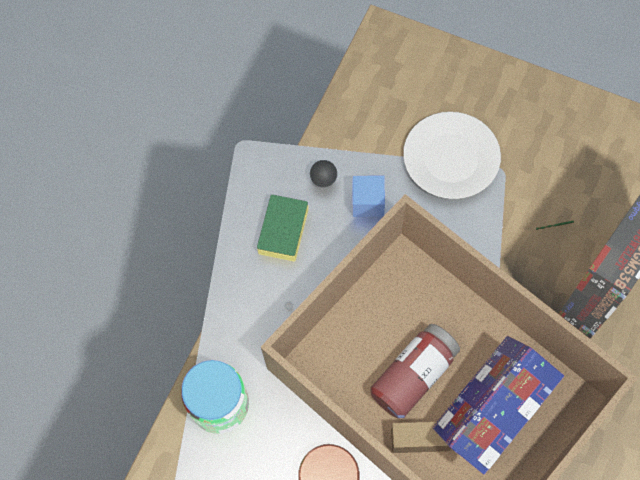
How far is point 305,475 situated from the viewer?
1336mm

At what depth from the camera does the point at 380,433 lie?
1387mm

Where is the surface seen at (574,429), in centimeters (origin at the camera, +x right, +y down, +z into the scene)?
(35.8, 26.7, 138.3)

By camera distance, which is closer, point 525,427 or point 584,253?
point 525,427

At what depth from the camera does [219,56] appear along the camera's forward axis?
8.605ft

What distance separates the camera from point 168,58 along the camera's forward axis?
8.609 ft

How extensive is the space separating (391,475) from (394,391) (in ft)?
0.371

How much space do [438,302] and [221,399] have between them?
360 mm

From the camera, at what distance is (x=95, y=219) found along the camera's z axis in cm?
245.5

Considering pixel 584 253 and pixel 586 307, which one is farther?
pixel 584 253

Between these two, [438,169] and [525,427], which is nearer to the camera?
[525,427]

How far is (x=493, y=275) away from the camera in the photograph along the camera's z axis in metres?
1.359

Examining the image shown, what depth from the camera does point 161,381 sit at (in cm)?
229.8

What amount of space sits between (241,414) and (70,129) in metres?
1.409

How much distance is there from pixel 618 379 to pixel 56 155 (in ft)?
5.469

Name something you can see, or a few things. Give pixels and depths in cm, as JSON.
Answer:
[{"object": "plate", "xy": [452, 155], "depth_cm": 154.4}, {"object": "block", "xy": [368, 196], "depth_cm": 147.4}]

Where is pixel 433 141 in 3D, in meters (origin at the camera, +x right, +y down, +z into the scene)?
(0.179, -0.156, 1.554)

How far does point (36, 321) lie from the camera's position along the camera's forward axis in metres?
2.360
